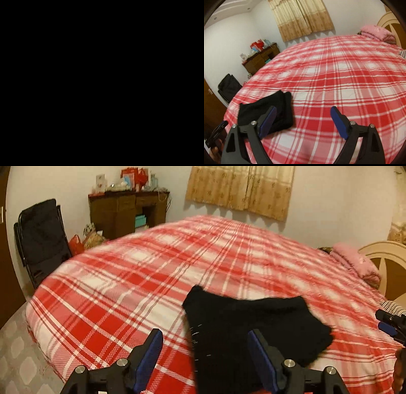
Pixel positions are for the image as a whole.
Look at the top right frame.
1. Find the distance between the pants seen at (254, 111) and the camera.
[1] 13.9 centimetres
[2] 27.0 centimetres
[2]
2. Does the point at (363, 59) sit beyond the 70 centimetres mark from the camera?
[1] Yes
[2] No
[2]
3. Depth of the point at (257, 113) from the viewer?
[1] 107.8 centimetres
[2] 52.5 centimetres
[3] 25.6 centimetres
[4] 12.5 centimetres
[3]
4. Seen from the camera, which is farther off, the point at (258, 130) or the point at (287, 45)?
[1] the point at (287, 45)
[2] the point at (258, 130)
[1]
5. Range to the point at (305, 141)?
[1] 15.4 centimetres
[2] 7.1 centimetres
[1]
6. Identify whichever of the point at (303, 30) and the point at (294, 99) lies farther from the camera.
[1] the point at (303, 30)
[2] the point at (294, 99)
[1]
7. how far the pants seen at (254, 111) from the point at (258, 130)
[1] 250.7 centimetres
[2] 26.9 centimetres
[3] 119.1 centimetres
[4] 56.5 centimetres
[2]
